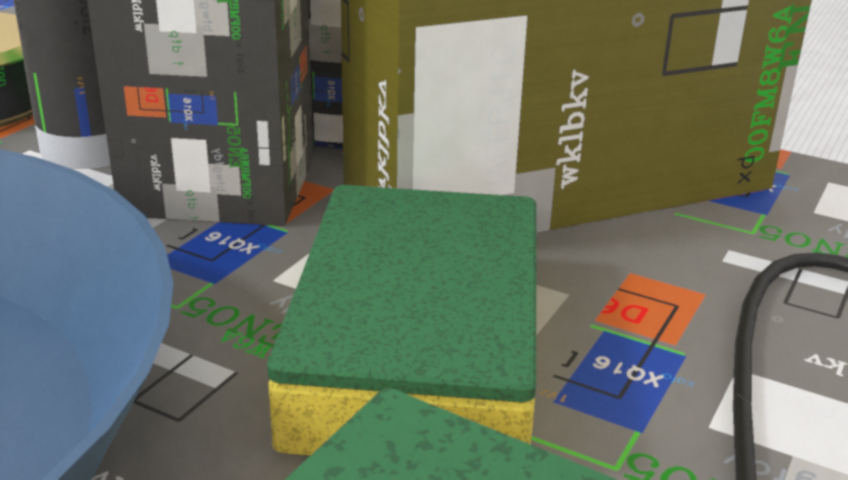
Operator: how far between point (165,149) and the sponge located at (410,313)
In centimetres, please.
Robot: 14.5
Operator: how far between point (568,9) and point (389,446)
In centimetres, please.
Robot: 19.1
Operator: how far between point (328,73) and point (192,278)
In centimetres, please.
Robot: 12.3
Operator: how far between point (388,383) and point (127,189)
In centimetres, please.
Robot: 17.8
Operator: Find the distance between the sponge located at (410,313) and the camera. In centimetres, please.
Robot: 29.8
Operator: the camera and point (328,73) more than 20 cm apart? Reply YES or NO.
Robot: YES
